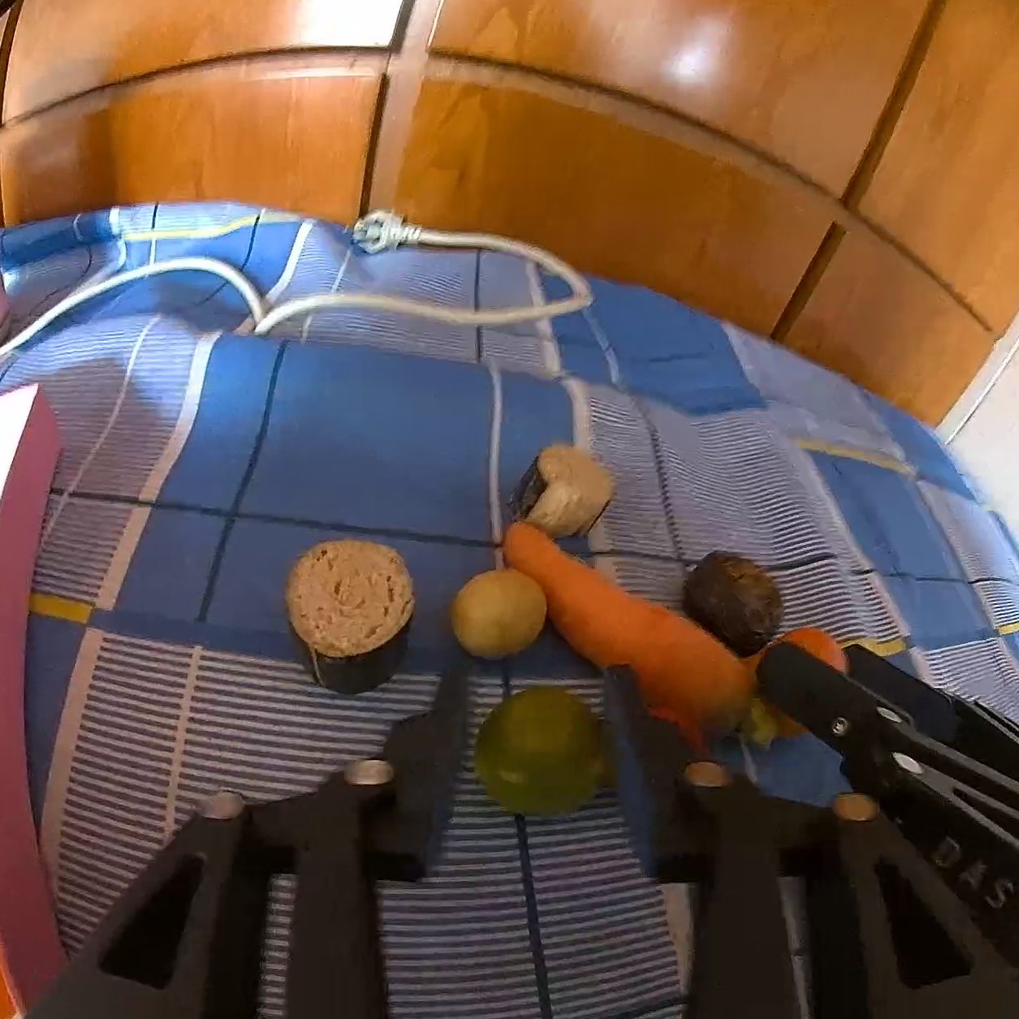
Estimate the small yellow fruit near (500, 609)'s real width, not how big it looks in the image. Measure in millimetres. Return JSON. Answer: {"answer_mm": 28}
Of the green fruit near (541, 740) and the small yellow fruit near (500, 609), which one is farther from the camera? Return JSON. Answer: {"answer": "small yellow fruit"}
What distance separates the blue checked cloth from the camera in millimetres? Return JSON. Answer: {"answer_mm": 164}
